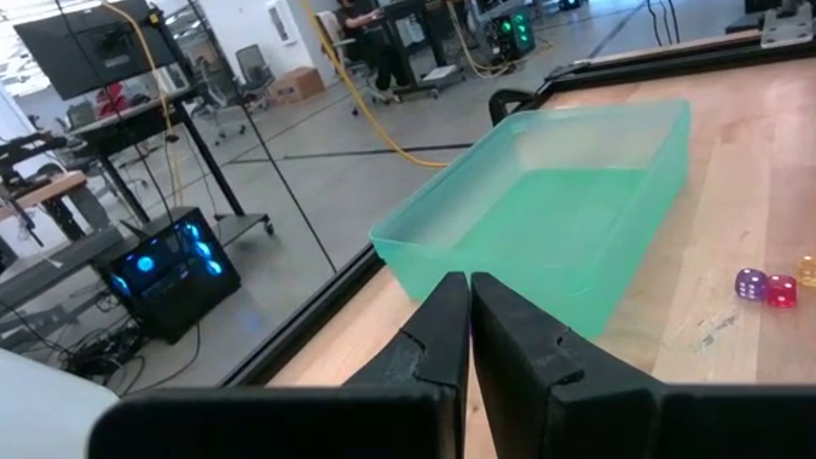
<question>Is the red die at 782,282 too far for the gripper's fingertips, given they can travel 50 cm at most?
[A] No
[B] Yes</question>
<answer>A</answer>
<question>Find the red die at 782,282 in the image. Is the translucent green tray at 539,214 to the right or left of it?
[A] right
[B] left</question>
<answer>B</answer>
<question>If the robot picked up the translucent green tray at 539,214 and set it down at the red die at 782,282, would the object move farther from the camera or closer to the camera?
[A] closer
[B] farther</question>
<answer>A</answer>
